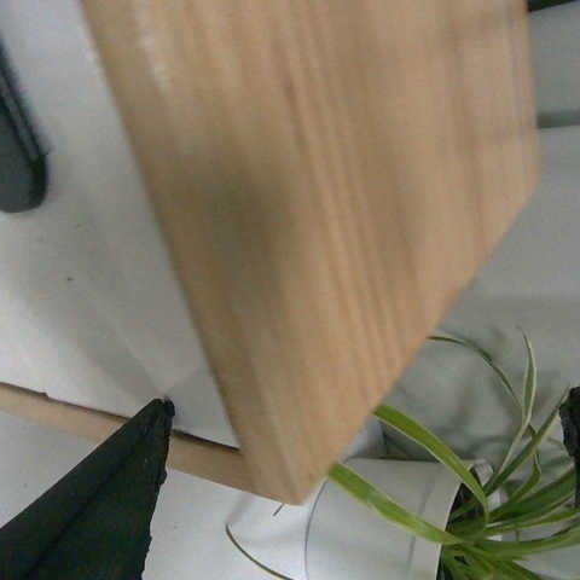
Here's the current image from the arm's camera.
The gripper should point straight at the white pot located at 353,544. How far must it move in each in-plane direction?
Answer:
2.7 centimeters to the right and 30.3 centimeters down
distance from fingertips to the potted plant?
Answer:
approx. 36.3 centimeters
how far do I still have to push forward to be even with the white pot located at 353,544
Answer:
approx. 16.2 centimeters
